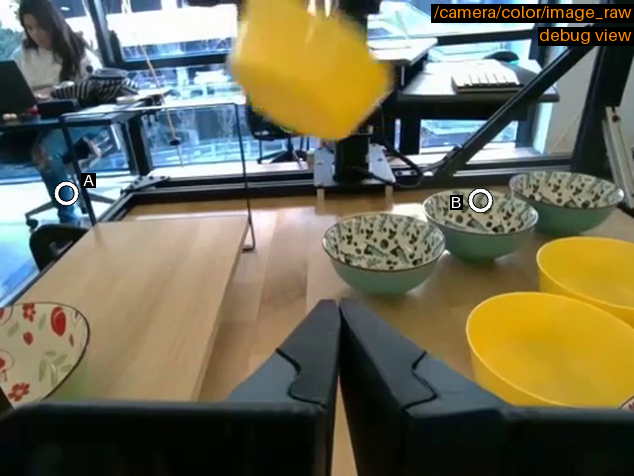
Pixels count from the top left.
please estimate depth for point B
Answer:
Roughly 0.54 metres from the viewpoint.
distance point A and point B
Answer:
It's about 2.28 metres.
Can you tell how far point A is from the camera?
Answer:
Roughly 2.21 metres from the viewpoint.
